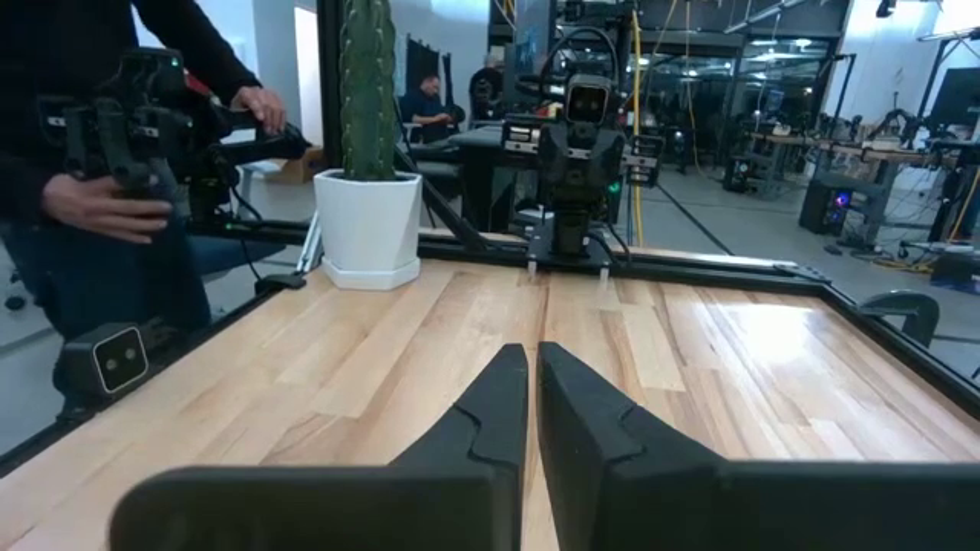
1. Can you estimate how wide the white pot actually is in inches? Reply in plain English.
Best guess: 4.7 in.
